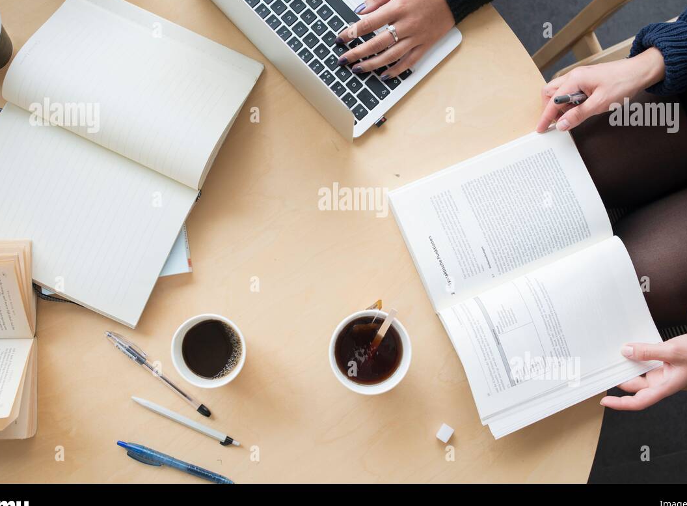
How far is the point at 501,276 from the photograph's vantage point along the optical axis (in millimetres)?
874

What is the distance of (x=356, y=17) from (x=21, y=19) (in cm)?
53

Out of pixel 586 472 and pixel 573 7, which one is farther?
pixel 573 7

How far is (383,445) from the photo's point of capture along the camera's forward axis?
87cm

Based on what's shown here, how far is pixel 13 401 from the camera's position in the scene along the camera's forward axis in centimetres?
82

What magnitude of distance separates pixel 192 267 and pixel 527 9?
1.34 metres

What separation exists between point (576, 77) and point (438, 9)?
242 mm

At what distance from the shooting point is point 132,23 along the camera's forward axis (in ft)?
2.91

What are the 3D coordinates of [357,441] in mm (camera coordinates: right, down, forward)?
(21, 281, 872)

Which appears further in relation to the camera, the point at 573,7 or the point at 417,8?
the point at 573,7

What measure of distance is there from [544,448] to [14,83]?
3.14 feet

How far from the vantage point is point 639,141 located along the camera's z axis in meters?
0.99

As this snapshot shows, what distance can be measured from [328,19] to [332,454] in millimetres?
665

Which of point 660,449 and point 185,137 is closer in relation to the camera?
point 185,137

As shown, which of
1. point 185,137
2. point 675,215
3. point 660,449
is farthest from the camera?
point 660,449

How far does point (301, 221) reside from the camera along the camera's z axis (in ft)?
2.92

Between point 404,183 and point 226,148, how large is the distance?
0.93 ft

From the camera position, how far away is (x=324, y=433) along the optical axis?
871mm

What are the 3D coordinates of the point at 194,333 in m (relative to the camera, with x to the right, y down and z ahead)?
(-0.22, 0.12, 0.86)

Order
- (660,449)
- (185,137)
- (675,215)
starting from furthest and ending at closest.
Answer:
1. (660,449)
2. (675,215)
3. (185,137)

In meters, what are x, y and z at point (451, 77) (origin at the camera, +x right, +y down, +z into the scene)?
(0.17, -0.28, 0.90)

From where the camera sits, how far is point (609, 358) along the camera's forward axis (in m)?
0.86

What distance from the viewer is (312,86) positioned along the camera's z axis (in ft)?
2.67
